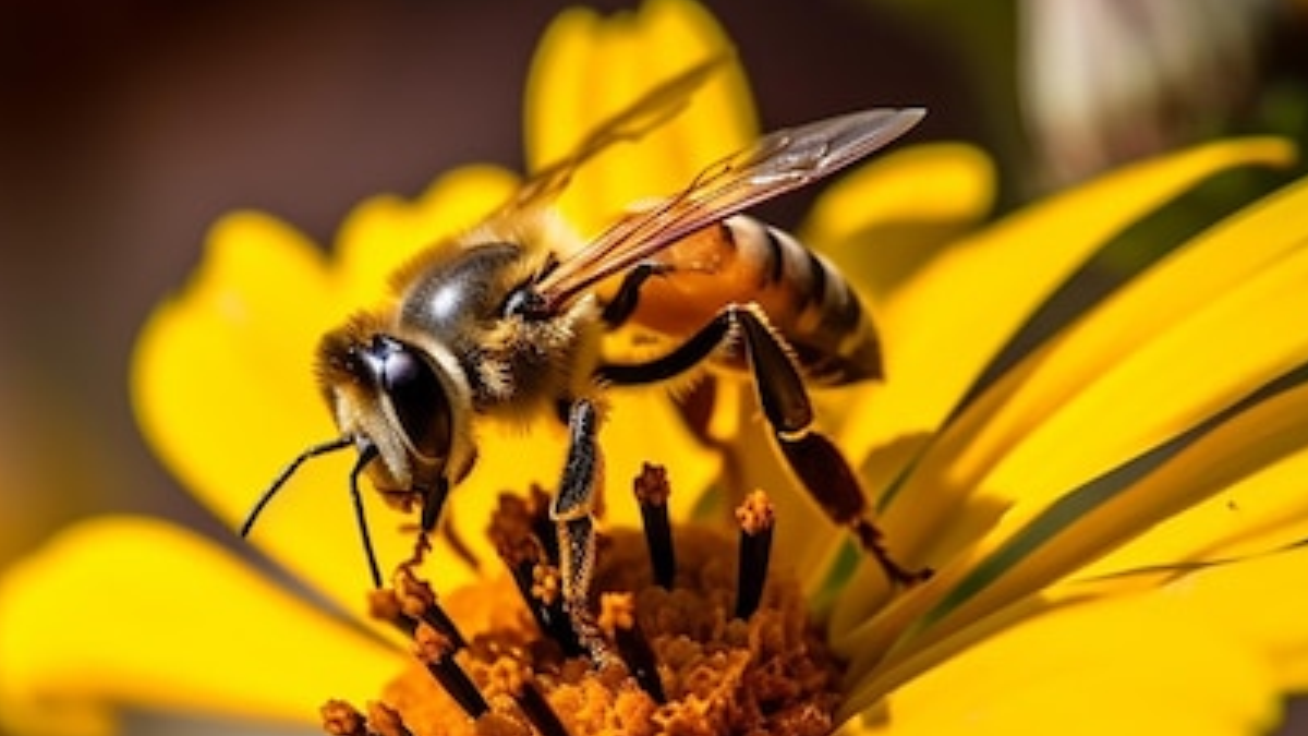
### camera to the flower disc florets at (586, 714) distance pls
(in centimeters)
10.3

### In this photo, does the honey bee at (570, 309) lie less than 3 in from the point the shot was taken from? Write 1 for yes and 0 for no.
0

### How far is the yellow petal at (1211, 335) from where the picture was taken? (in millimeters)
102

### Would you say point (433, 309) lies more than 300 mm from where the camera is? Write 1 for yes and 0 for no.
0

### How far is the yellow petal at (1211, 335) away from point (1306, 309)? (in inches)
0.1

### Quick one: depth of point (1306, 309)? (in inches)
4.0

